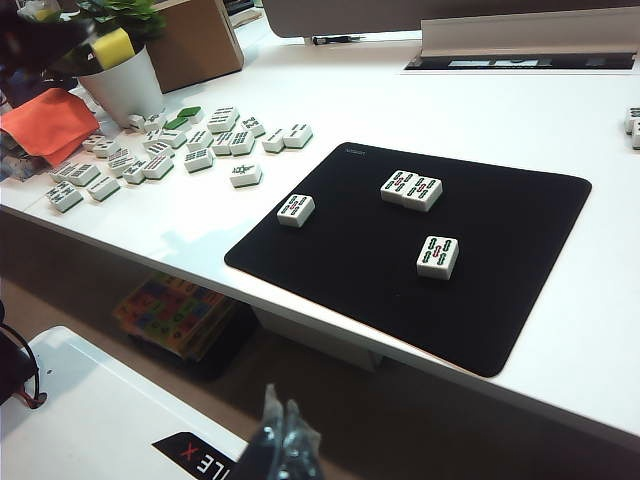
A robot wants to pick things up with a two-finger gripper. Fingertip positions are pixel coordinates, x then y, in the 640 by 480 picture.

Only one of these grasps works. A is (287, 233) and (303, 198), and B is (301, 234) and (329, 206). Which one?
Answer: A

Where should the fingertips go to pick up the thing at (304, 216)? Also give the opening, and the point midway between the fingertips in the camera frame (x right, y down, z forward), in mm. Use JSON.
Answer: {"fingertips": [[292, 231], [318, 204]], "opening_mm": 59, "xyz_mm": [-27, -28, 605]}

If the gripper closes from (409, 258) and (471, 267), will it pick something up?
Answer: Yes

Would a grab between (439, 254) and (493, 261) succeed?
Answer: No

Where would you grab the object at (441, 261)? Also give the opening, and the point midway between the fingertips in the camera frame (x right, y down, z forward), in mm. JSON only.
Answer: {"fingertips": [[414, 258], [465, 266]], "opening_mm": 55, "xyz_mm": [121, 26, 486]}

